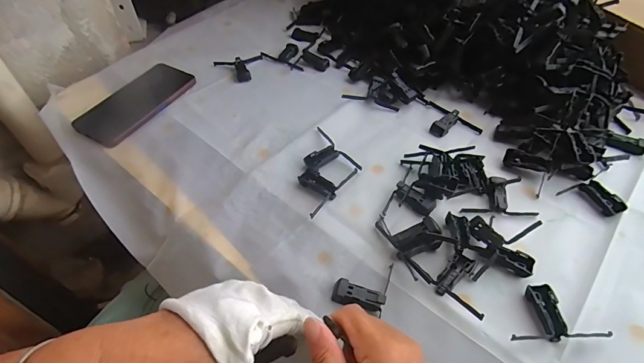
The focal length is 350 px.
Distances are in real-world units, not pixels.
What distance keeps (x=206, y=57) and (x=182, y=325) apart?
480mm

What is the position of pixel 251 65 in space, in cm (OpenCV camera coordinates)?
(-11.3, -18.6, 57.0)

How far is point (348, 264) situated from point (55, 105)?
455mm

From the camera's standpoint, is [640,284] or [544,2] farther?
[544,2]

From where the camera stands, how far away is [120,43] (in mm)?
638

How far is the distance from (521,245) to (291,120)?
31.9cm

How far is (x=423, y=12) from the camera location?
0.540 metres

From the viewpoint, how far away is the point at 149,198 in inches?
16.41

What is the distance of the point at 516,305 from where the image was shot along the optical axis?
0.331 metres

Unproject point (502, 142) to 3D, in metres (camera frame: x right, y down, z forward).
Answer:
(0.241, -0.052, 0.472)

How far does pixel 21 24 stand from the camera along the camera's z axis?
517mm

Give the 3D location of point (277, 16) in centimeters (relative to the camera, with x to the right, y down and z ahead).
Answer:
(-8.4, -31.2, 66.9)

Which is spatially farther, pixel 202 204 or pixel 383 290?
pixel 202 204

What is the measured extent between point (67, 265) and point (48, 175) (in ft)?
0.906

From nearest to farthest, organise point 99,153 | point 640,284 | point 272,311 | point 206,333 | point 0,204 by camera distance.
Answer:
point 206,333 → point 272,311 → point 640,284 → point 99,153 → point 0,204

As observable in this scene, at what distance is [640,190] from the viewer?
16.31 inches

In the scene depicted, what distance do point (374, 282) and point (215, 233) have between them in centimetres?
17.3

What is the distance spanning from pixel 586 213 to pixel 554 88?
0.165 metres

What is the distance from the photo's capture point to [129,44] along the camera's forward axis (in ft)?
2.160

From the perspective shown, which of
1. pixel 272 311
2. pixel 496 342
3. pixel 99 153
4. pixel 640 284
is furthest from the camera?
pixel 99 153

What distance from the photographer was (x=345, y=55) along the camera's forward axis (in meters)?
0.584

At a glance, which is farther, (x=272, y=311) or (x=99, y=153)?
(x=99, y=153)

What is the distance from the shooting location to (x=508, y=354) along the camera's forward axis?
306 mm
